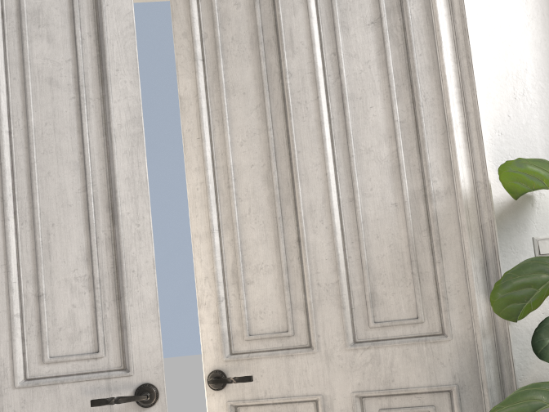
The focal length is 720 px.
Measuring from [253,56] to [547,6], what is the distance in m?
1.12

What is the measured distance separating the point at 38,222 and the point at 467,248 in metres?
1.47

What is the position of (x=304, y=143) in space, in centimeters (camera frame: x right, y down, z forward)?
(11, -24, 278)

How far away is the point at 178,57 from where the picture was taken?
300cm

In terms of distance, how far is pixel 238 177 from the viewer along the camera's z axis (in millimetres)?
2869

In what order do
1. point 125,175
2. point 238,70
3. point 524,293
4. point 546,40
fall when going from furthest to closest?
point 238,70 → point 546,40 → point 125,175 → point 524,293

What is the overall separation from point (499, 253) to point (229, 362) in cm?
108

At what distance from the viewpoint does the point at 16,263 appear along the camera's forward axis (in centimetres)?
243

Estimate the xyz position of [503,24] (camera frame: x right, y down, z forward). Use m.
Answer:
(0.84, -0.66, 2.68)

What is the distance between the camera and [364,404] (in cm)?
260

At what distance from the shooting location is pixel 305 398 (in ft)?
8.68

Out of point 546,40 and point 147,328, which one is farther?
point 546,40

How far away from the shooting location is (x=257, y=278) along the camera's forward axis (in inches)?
110

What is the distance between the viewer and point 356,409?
102 inches

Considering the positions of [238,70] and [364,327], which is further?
[238,70]

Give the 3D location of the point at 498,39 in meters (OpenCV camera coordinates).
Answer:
(0.82, -0.61, 2.67)

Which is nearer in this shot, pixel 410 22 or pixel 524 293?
pixel 524 293

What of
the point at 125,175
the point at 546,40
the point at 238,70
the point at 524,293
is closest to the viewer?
the point at 524,293

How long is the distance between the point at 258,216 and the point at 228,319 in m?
0.42

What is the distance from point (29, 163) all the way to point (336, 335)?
4.08 ft

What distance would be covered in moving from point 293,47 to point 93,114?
82cm

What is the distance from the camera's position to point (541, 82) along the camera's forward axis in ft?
8.72

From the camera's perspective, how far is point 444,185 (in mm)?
2588
